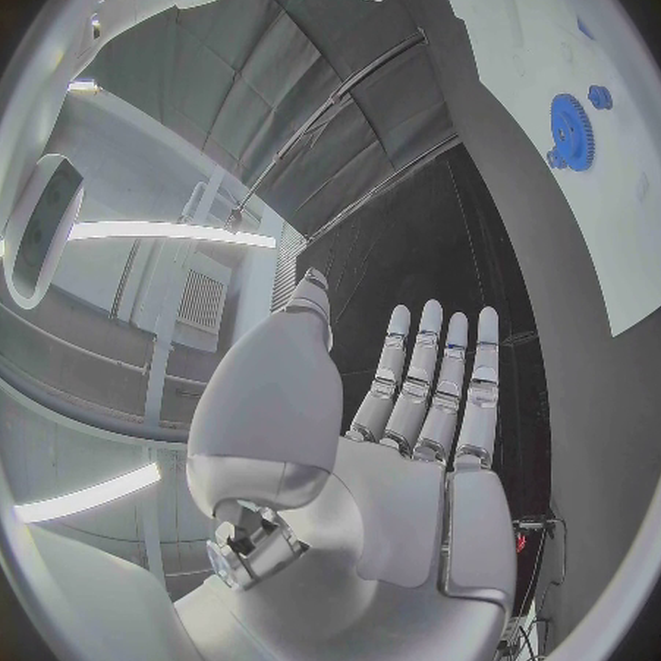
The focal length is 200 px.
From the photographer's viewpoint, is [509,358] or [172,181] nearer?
[509,358]

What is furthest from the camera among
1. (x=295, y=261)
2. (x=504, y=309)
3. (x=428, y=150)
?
(x=295, y=261)

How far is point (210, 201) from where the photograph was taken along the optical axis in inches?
75.04

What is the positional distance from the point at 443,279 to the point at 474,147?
1.360ft

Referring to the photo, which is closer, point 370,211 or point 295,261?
point 370,211

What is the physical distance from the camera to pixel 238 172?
101.5 centimetres

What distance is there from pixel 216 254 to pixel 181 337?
0.876m

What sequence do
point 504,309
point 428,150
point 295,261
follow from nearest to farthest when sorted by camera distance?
point 504,309 → point 428,150 → point 295,261

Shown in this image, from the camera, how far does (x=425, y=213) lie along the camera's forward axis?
79.9 cm

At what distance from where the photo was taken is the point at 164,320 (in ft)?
4.786

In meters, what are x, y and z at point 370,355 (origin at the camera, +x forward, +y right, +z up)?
(0.865, 0.173, -0.087)

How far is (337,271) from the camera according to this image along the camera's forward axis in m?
1.100

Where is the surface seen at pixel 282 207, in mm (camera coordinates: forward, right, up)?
(1280, -344, 691)

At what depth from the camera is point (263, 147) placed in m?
0.916

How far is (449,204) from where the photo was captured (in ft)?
2.377

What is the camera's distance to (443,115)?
2.273ft

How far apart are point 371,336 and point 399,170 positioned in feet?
2.633

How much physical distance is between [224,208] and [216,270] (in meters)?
0.761

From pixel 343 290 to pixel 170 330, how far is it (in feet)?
5.196

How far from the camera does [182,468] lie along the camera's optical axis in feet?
5.110

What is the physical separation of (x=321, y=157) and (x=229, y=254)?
1.626 m

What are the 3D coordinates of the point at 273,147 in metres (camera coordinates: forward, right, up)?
(0.918, -0.328, 0.820)
